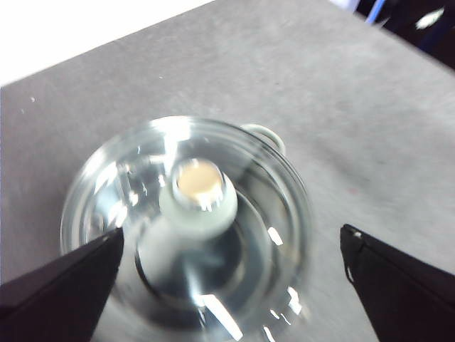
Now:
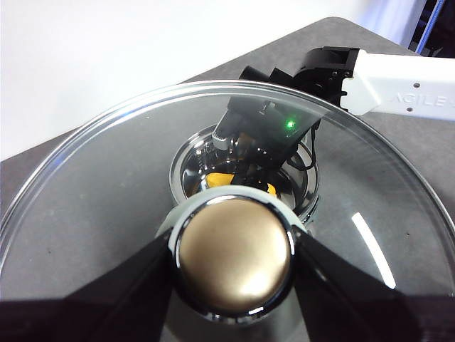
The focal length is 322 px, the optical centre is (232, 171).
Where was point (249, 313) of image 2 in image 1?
moved
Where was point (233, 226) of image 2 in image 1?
moved
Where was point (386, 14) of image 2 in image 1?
out of view
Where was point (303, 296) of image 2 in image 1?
on the gripper
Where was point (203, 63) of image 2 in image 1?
[120, 20]
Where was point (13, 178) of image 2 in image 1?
out of view
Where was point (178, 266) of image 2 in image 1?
on the gripper
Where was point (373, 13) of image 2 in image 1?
out of view
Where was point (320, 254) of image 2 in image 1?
on the gripper
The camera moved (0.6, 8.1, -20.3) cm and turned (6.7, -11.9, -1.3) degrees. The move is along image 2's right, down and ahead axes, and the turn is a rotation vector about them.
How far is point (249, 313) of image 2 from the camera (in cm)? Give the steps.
Match in image 1: it moved, so can't triangulate
Depth by eye ≈ 9.4 cm
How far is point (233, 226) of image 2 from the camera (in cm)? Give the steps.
Match in image 1: it moved, so can't triangulate
Depth by eye ≈ 10.4 cm
